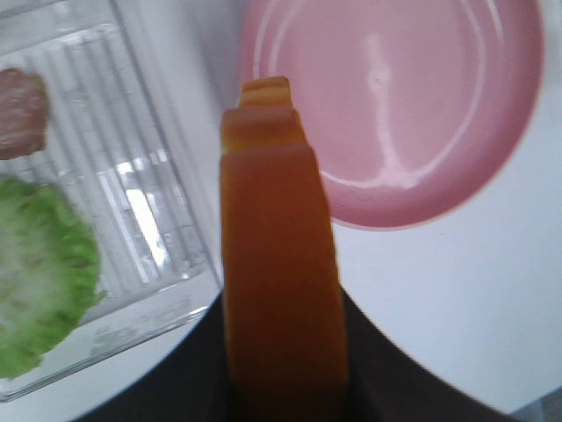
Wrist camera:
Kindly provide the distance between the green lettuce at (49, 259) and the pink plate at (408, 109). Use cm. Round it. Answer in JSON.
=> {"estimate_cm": 26}
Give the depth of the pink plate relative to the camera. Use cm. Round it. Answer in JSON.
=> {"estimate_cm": 31}
